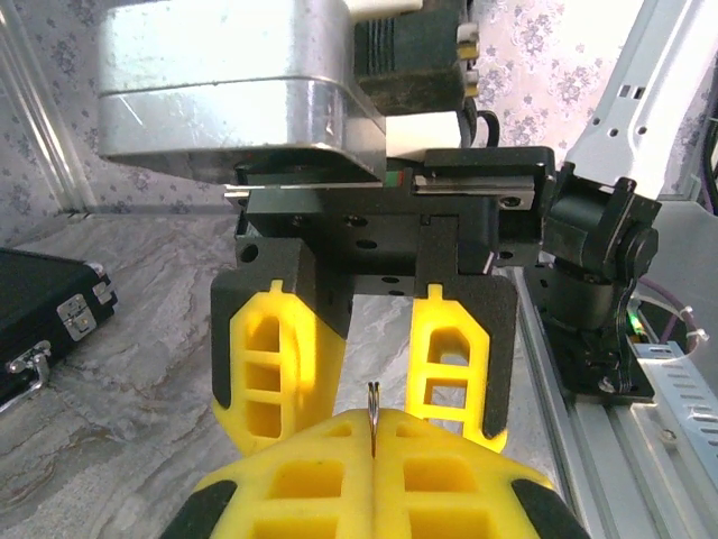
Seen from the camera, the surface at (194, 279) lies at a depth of 0.536 metres.
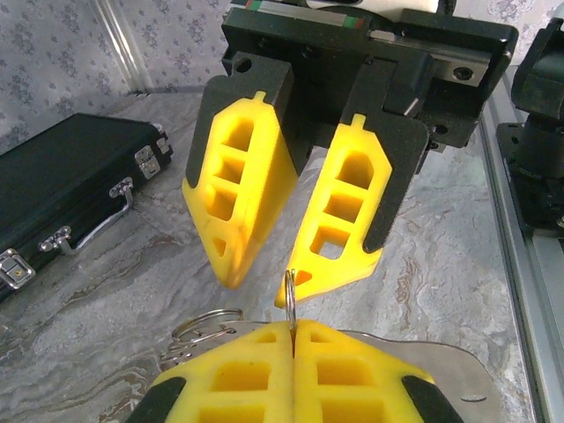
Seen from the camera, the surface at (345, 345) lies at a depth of 0.075 metres.
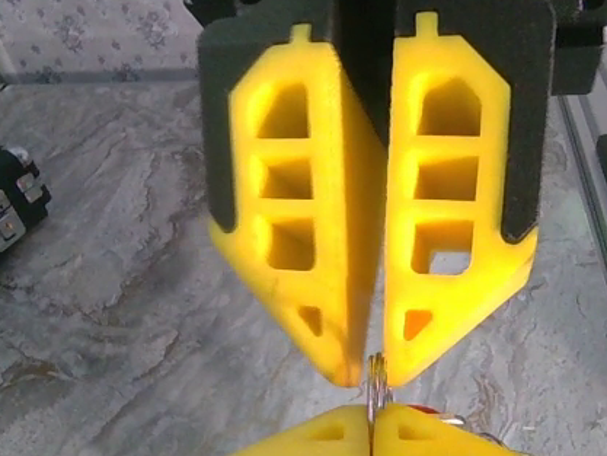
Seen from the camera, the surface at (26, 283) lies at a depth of 0.431 metres.
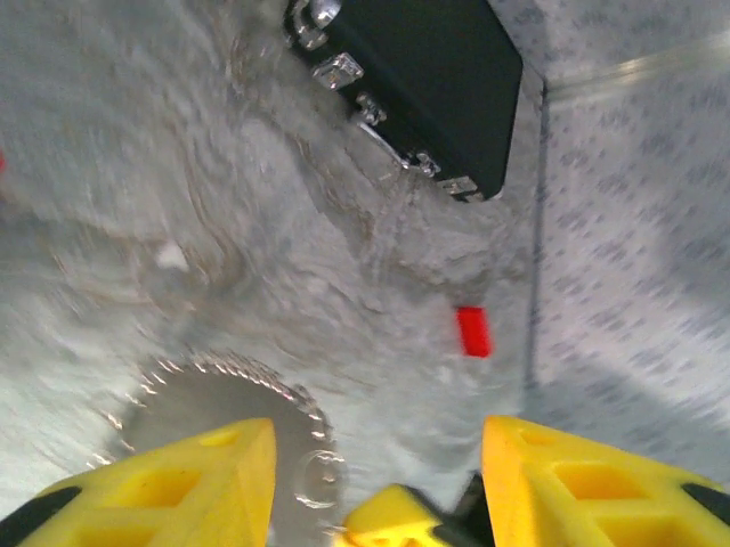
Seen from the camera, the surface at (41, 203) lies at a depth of 0.256 metres.
